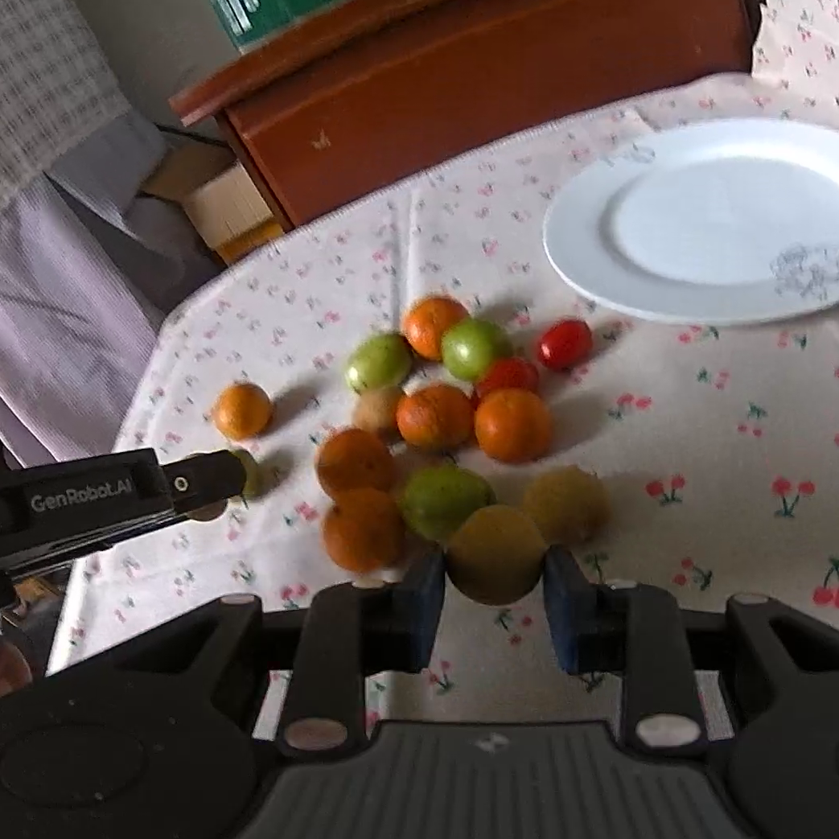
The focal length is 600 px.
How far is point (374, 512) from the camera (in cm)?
21.5
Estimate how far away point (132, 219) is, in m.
0.539
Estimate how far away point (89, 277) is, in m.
0.524
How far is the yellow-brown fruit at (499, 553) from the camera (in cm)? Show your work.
True span: about 2.4 cm
Edges: (462, 592), (533, 520)
Span in pixels = sqrt((533 - 462)^2 + (592 - 520)^2) = 101 px
Depth = focal length * true span / span in pixels = 600 * 2.4 / 101 = 14.3 cm
